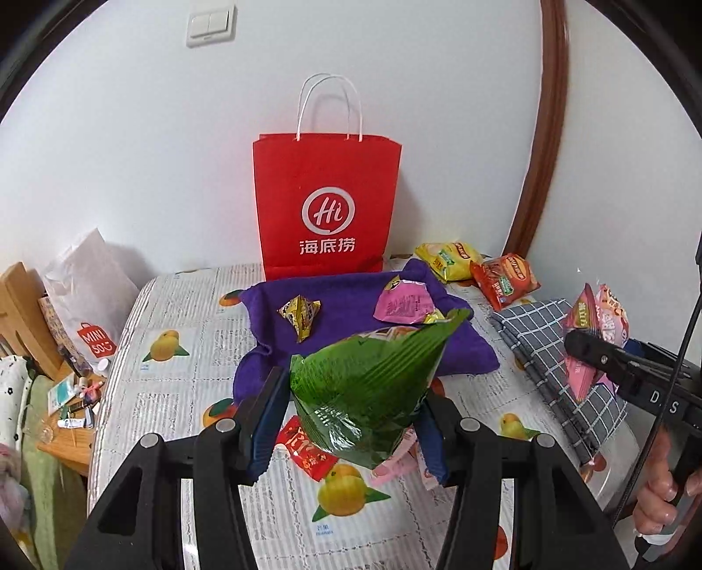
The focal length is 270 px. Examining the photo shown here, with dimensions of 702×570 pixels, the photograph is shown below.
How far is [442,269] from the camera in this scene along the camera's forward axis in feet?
1.71

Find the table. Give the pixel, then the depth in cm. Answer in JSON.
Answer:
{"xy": [176, 394], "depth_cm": 30.4}

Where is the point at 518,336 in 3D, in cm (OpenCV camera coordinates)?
(29.7, 5.6, 39.5)

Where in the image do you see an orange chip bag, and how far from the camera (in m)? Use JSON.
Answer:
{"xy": [505, 279], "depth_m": 0.502}

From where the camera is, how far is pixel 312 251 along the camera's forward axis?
0.45m

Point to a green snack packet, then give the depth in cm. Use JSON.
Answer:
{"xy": [369, 394], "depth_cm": 7.9}

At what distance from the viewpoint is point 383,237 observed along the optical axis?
0.47m

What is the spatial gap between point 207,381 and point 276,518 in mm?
207

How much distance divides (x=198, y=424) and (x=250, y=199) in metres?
0.41

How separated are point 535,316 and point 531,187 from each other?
15.52 inches

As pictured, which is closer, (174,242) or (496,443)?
(496,443)

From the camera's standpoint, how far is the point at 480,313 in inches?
19.23

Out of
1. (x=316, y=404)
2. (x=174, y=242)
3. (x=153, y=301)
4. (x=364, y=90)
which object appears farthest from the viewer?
(x=174, y=242)

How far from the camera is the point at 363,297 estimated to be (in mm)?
484

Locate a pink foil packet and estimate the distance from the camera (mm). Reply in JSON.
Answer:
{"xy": [402, 303], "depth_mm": 420}

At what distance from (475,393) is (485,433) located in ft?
1.09

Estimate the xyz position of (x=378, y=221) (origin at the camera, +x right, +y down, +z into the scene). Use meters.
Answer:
(0.055, -0.142, 0.442)

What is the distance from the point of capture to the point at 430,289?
486 mm

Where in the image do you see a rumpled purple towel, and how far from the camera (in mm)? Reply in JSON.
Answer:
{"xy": [351, 316], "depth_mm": 447}

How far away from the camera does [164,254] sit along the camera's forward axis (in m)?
0.48

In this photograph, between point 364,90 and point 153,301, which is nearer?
point 364,90

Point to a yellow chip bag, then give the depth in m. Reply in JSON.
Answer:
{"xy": [447, 258], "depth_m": 0.534}

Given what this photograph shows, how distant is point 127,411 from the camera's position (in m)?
0.26
